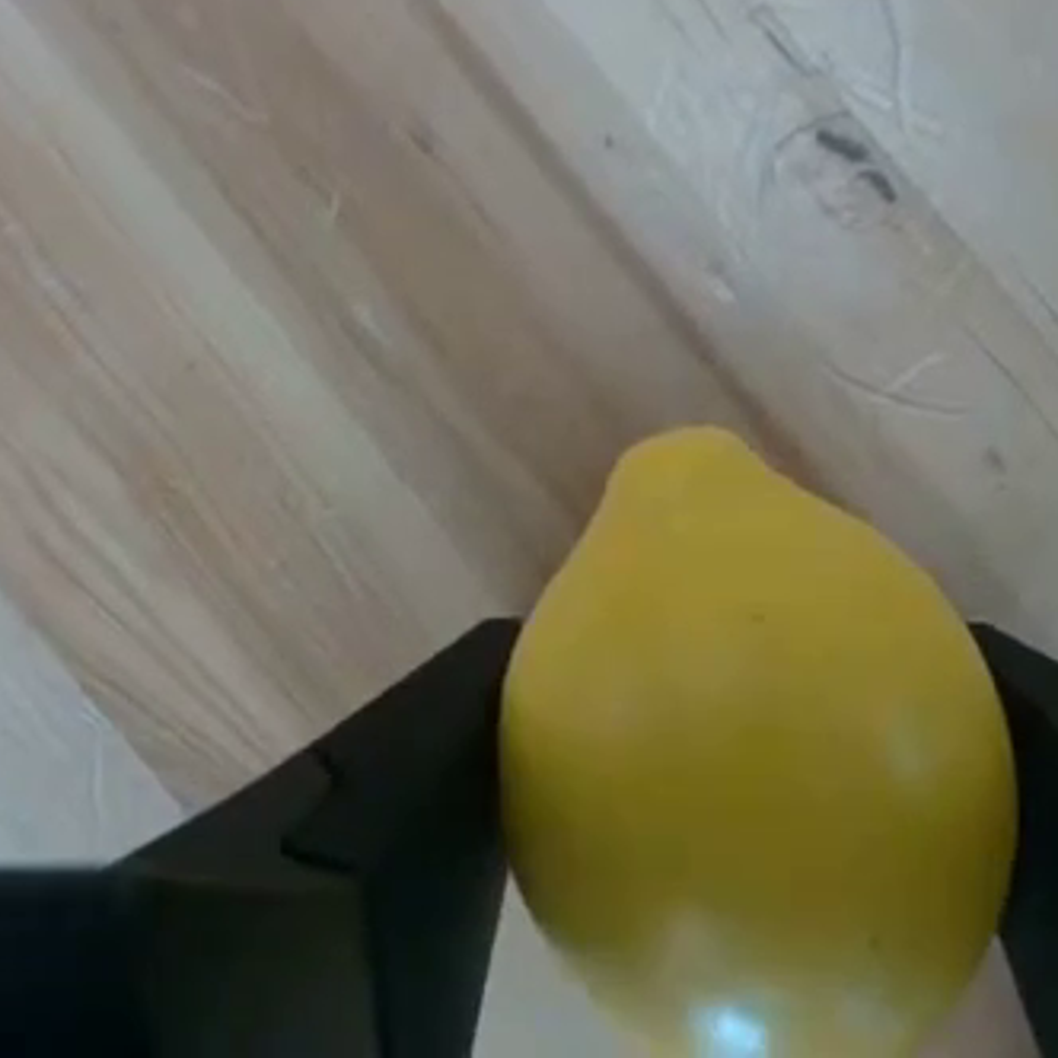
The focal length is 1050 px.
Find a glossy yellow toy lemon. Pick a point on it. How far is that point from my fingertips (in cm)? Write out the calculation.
Where the fingertips would meet: at (749, 668), depth ≈ 10.9 cm
Glossy yellow toy lemon: at (760, 756), depth ≈ 7.5 cm
Forward = object depth - fingertip depth = 7.5 - 10.9 = -3.4 cm
Right of the fingertips ≈ -0.2 cm
Down from the fingertips ≈ 0.1 cm
Straight-line distance = √(forward² + right² + down²) = √((-3.4)² + (-0.2)² + 0.1²) = 3.4 cm
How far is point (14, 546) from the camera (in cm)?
11.5
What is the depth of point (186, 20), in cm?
10.9
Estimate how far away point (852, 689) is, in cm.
7.7
